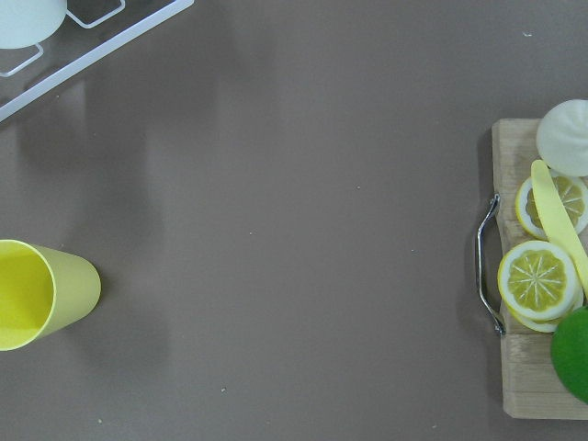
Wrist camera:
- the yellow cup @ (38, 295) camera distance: 355 mm.
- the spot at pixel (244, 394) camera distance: 352 mm.
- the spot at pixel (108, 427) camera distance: 356 mm.
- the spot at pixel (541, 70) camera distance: 366 mm.
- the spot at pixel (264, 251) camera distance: 364 mm.
